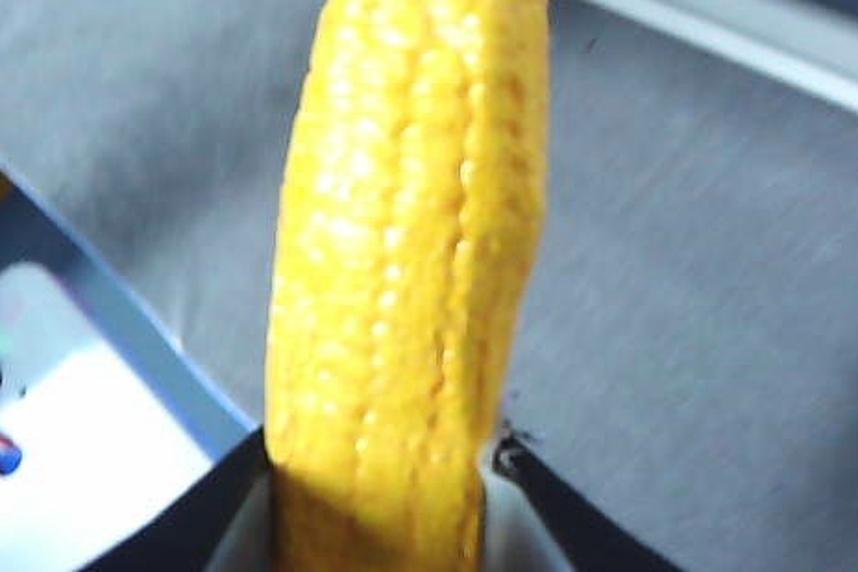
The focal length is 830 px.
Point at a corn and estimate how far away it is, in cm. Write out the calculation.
Position in the image: (405, 217)
Opposite edges: (273, 290), (516, 314)
Apparent size = √((516 - 273)² + (314 - 290)²) = 244 px
Physical size ≈ 3.2 cm
Depth = focal length × physical size / apparent size = 830 × 3.2 / 244 = 10.9 cm
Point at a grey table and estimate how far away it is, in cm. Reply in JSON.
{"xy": [740, 363], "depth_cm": 34.9}
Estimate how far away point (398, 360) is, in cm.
10.5
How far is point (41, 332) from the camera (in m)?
0.492
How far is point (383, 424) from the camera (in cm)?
10.6
